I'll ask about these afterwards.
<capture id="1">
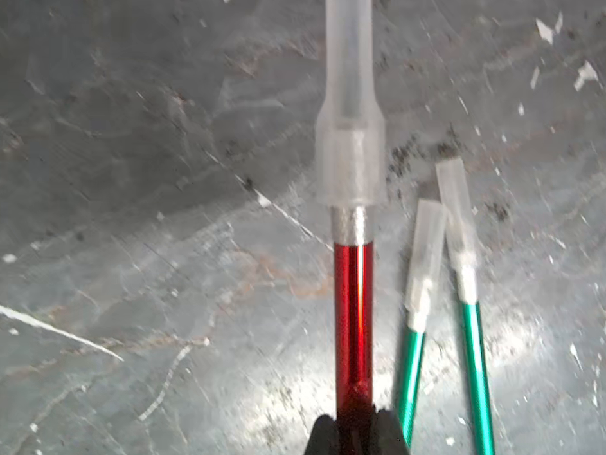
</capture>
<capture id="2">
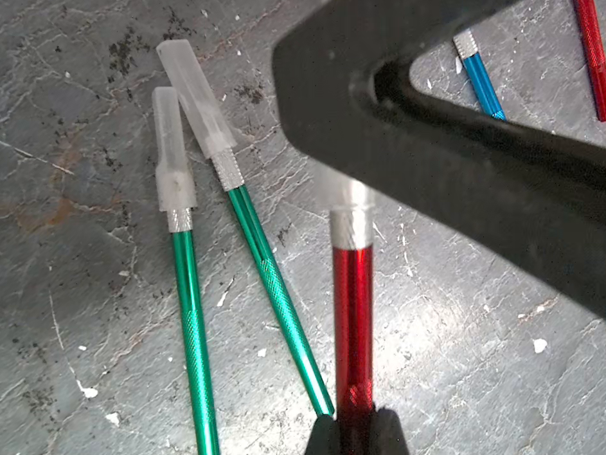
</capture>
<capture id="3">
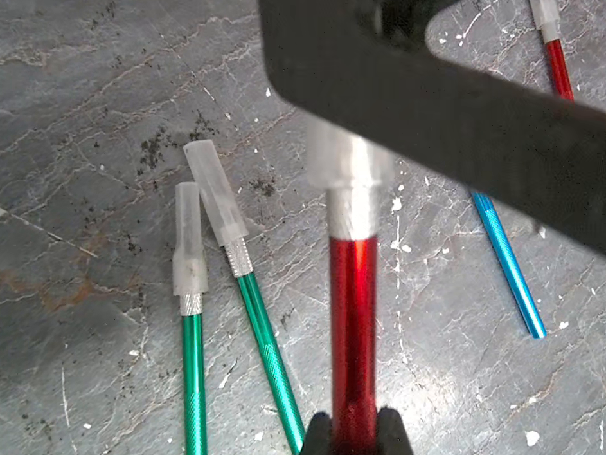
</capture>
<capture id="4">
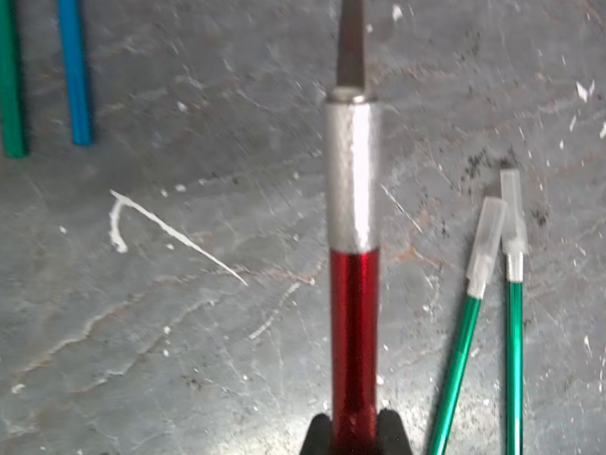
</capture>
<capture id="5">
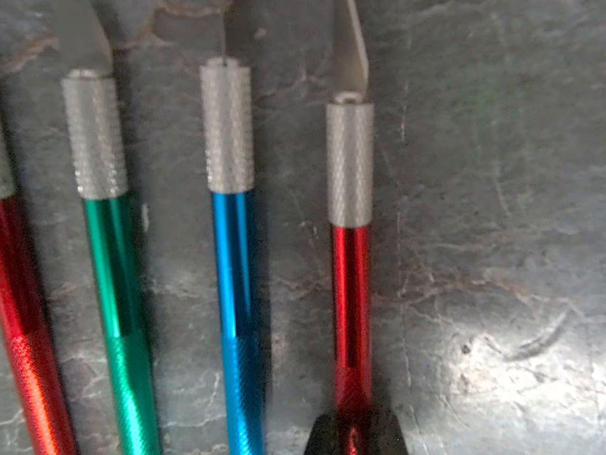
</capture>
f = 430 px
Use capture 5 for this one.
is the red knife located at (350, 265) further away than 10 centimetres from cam No
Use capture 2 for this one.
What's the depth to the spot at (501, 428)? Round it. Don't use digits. Twenty centimetres
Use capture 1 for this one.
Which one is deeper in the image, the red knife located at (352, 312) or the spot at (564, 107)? The spot at (564, 107)
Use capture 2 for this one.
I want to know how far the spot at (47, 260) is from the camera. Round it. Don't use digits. Sixteen centimetres
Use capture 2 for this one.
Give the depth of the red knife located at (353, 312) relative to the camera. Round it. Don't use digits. Eight centimetres
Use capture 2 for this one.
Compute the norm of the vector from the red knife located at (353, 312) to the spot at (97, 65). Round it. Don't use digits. Thirteen centimetres
